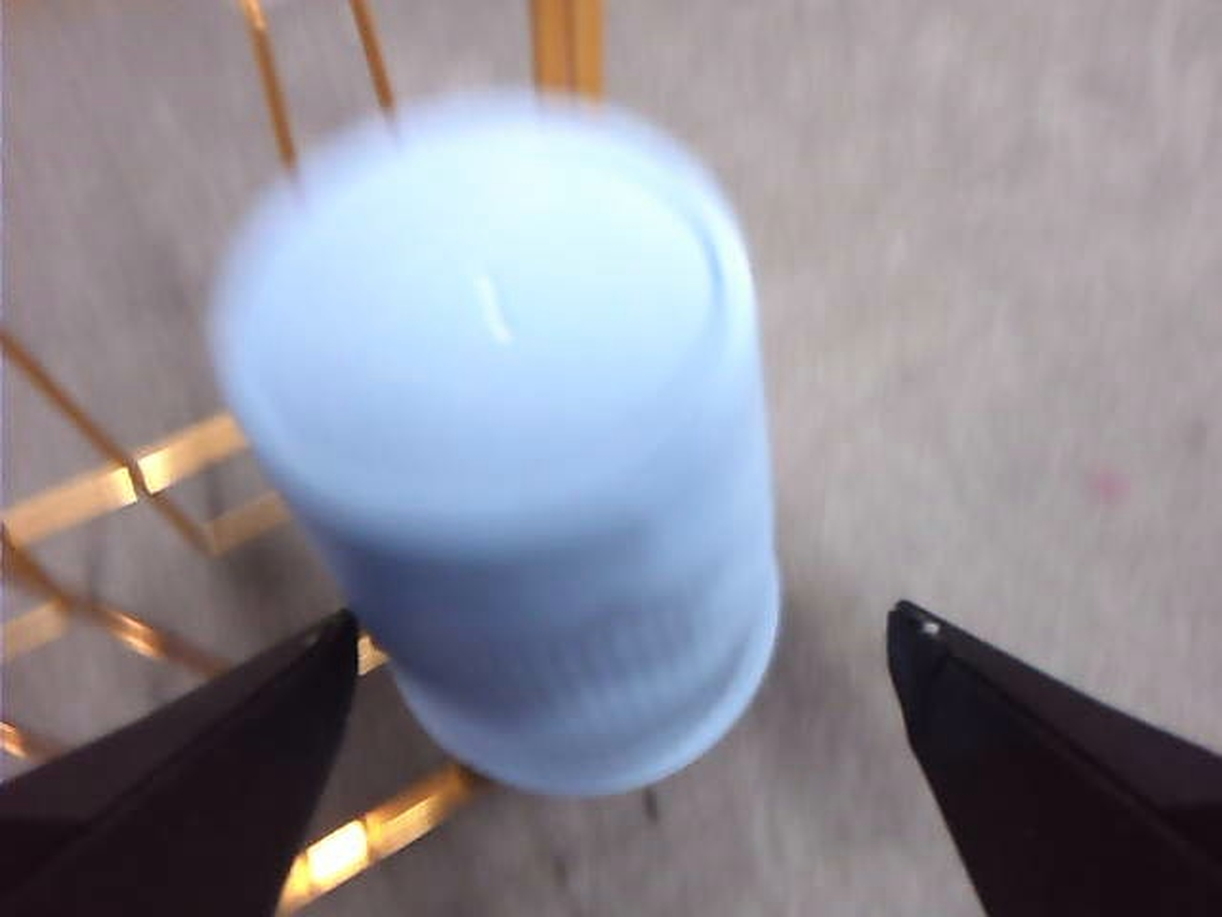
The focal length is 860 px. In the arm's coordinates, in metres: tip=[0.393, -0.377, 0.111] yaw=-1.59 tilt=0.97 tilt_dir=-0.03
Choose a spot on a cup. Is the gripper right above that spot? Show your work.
Cup: at (518, 419)
Spot straight below the gripper: (624, 635)
Offset right in the picture ≈ -0.011 m
Offset up in the picture ≈ -0.004 m
Picture right, in the arm's axes = (cos(yaw), sin(yaw)) = (cos(-1.59), sin(-1.59)) = (-0.019, -1.000)
Picture up, in the arm's axes = (-sin(yaw), cos(yaw)) = (1.000, -0.019)
Move = offset right · picture right + offset up · picture up = -0.011 · (-0.019, -1.000) + (-0.004) · (1.000, -0.019) = (-0.004, 0.011) m
Goal = tip + move = (0.393, -0.377) + (-0.004, 0.011) = (0.389, -0.366) m
Distance to move = √((-0.004)² + 0.011²) = 0.012 m
Lined up (within 0.02 m)? 0.012 < 0.02, so yes
